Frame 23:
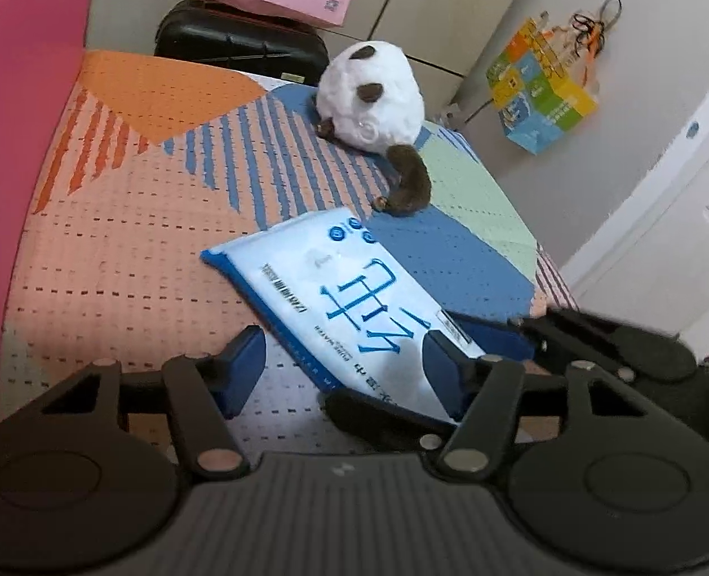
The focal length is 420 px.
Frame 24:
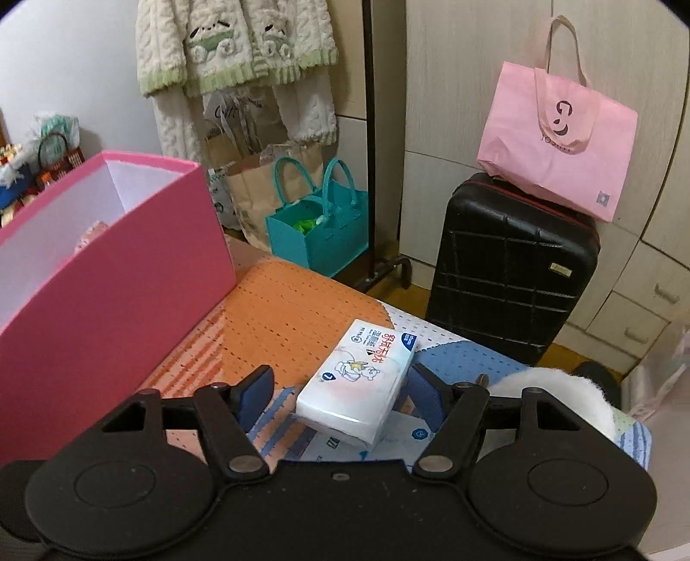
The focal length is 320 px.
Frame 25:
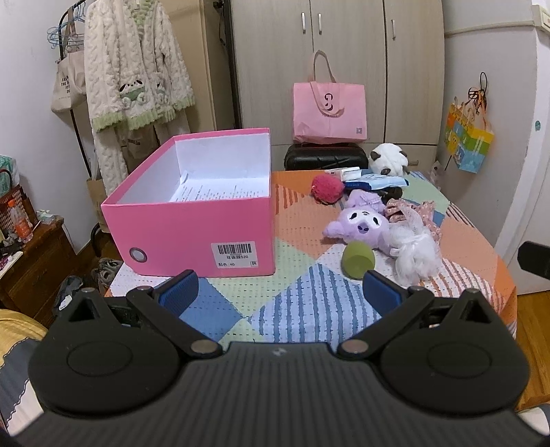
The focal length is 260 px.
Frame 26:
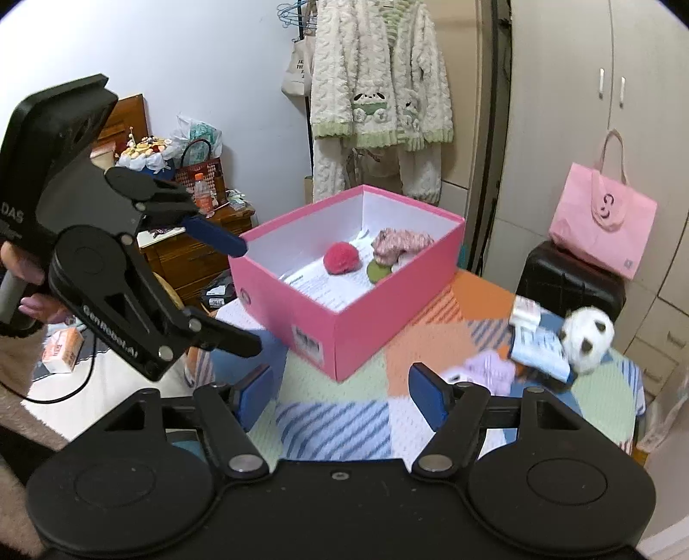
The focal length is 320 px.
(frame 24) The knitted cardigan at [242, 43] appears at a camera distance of 57.9 cm.
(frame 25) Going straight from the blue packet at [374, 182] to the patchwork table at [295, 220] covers 14.1 cm.
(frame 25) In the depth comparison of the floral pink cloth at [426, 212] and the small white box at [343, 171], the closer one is the floral pink cloth.
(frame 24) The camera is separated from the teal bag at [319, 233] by 85.5 cm.
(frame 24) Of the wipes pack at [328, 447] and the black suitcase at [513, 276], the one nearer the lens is the wipes pack.
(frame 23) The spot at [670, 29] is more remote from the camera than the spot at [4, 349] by 41.2 cm.
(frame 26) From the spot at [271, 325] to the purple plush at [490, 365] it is 26.2 cm.
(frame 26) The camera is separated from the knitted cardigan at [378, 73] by 83.8 cm.
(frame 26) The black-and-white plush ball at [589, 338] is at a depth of 30.1 cm.
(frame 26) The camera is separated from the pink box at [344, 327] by 30.6 cm.
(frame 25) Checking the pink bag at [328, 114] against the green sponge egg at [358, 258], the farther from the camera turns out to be the pink bag.
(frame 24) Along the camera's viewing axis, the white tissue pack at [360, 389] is 14.9 cm out.
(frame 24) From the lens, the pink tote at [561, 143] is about 45.7 cm away.
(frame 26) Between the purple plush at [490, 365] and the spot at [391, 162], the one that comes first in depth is the purple plush at [490, 365].
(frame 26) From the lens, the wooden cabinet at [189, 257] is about 109.9 cm away.
